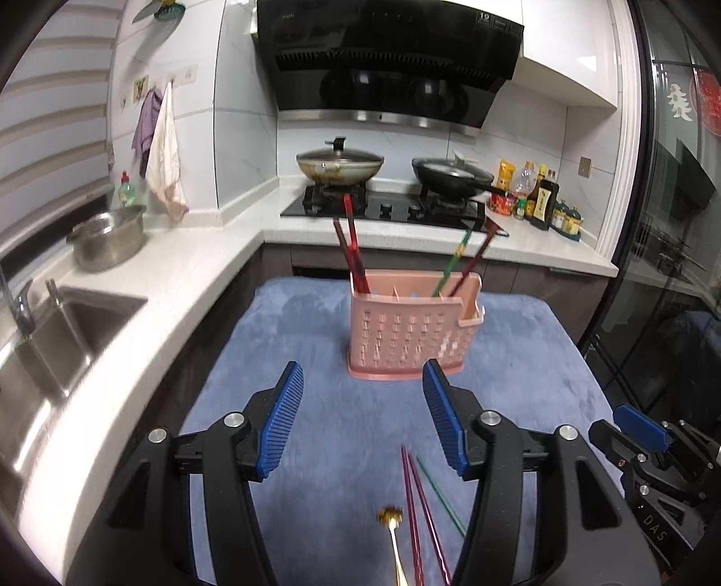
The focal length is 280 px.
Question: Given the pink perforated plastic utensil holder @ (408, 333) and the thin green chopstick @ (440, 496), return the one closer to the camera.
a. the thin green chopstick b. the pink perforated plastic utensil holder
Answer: a. the thin green chopstick

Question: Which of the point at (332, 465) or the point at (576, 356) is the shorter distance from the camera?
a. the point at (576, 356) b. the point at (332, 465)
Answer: b. the point at (332, 465)

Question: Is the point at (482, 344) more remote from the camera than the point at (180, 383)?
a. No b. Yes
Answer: b. Yes

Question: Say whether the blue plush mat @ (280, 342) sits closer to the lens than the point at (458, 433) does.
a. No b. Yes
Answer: a. No

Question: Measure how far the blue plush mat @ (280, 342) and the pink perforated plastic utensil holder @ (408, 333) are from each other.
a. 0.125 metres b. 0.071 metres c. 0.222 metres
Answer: c. 0.222 metres

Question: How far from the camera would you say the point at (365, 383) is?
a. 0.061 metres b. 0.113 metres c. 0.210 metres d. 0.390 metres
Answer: d. 0.390 metres

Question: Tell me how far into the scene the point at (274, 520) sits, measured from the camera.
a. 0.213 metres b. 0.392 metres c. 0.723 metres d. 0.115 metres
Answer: a. 0.213 metres

